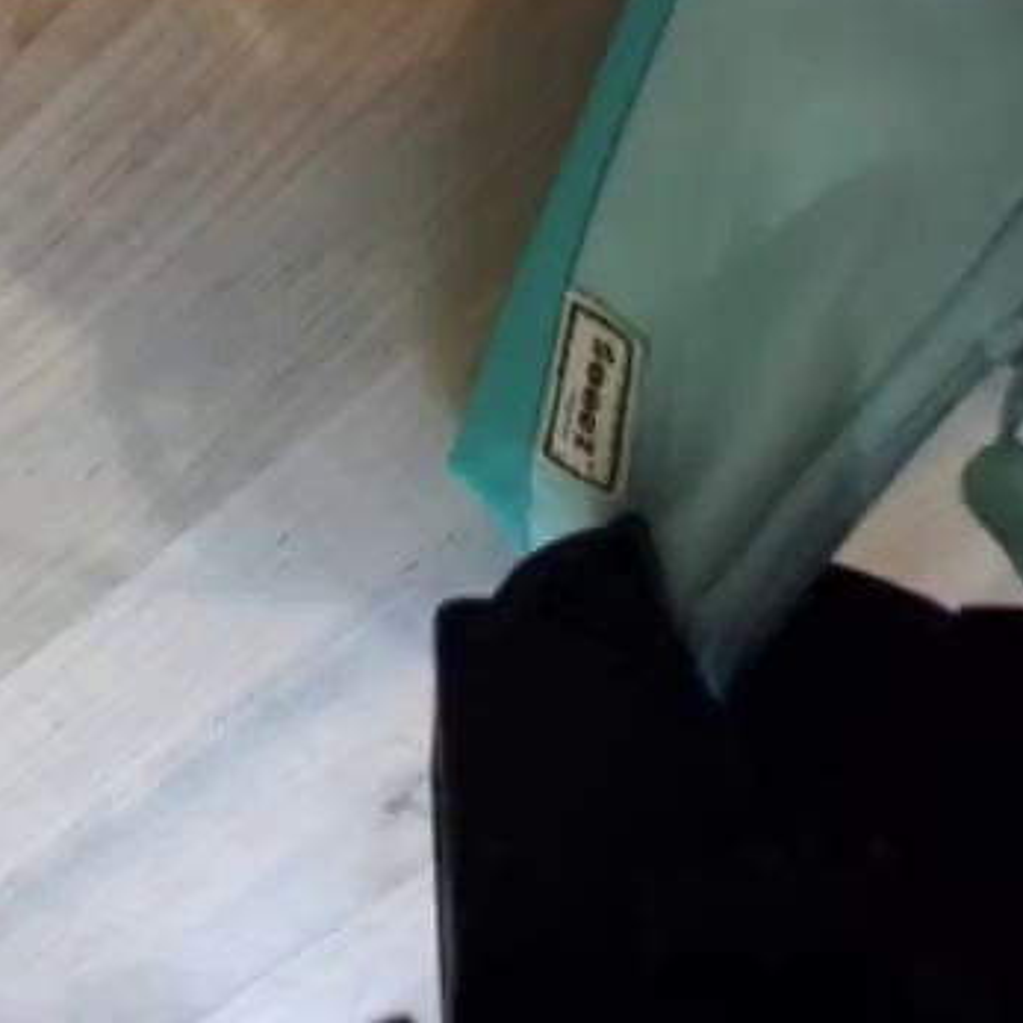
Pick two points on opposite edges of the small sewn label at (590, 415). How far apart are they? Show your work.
Real span ≈ 2.9 cm
Opposite edges: (580, 480), (607, 314)
Span in pixels = √((607 − 580)² + (480 − 314)²) = 168 px
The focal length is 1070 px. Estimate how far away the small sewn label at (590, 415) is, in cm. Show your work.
Distance from the camera = focal length × real span ÷ span in pixels = 1070 × 2.9 ÷ 168 = 18.5 cm
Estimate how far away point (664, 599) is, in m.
0.170
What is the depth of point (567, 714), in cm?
14.6
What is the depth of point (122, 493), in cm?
24.1
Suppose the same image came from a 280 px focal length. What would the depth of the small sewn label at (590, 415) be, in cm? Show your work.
Distance from the camera = focal length × real span ÷ span in pixels = 280 × 2.9 ÷ 168 = 4.8 cm
